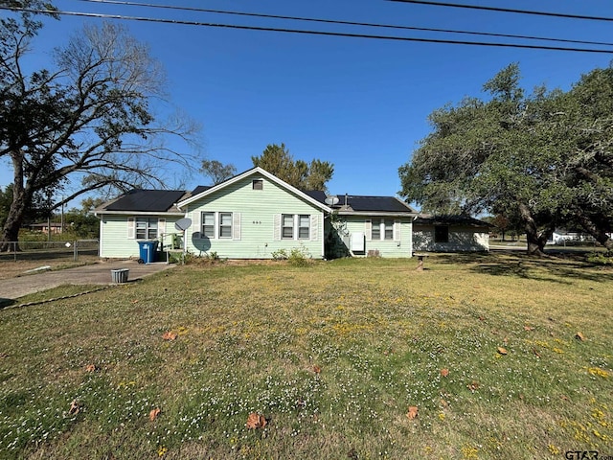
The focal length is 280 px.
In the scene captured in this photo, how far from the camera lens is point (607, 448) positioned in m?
2.12

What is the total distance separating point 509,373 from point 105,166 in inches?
1116

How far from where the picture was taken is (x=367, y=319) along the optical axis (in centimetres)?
507

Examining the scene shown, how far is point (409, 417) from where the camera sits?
2447 millimetres

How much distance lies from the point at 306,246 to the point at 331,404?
42.3ft

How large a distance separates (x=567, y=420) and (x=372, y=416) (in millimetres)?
1709

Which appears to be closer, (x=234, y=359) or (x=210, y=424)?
(x=210, y=424)

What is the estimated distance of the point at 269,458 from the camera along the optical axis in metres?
2.00

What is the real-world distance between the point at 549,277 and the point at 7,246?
32111mm

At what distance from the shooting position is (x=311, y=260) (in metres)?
15.2

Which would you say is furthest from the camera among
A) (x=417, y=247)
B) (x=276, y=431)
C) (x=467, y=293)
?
(x=417, y=247)

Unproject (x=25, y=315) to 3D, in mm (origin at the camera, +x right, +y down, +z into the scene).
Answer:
(-5328, 1625, 5223)

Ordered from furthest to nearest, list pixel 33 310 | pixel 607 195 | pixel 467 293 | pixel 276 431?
pixel 607 195
pixel 467 293
pixel 33 310
pixel 276 431

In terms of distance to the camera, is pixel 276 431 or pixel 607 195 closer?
pixel 276 431

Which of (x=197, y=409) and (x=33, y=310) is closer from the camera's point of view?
(x=197, y=409)

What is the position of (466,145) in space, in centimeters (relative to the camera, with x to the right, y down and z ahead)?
(854, -451, 1466)

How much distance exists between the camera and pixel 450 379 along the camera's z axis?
307 centimetres

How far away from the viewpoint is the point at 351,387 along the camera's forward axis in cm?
288

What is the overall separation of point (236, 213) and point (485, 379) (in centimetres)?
1335

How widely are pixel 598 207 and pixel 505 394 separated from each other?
14142mm

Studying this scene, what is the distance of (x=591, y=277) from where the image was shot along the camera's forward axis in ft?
35.2

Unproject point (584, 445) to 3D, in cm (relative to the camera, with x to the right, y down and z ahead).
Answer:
(218, 169, 216)

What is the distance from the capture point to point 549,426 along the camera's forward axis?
2.34m
